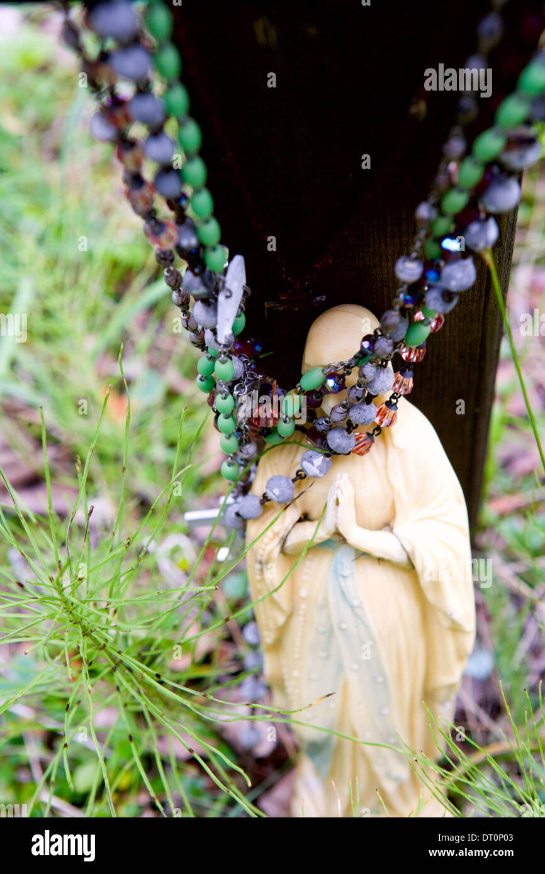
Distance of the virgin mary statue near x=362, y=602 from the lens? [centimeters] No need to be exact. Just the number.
30
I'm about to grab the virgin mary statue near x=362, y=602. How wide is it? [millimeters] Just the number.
70
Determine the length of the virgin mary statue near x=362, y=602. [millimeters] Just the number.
165
